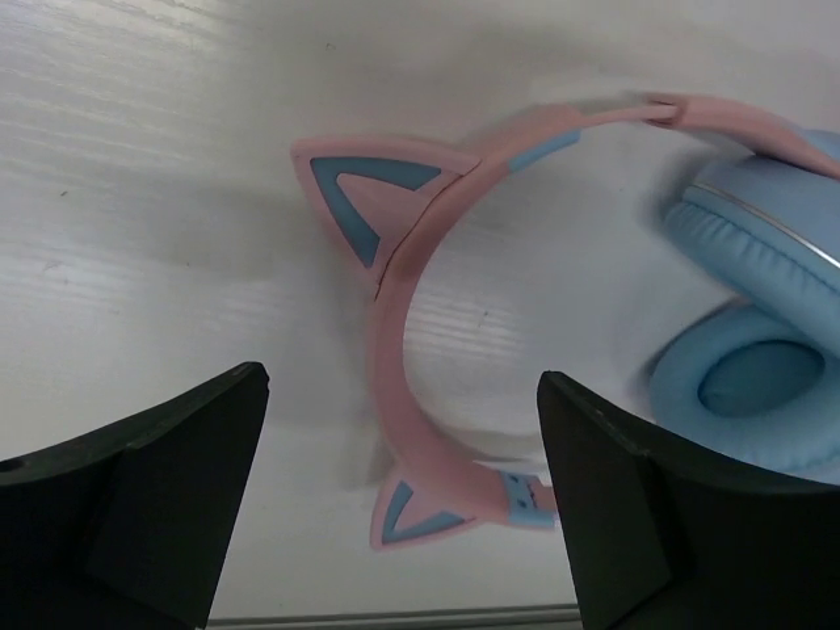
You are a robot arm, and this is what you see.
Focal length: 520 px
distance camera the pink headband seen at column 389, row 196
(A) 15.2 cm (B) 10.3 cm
(A) 15.2 cm
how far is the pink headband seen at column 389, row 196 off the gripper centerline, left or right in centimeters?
left: 0.3 cm
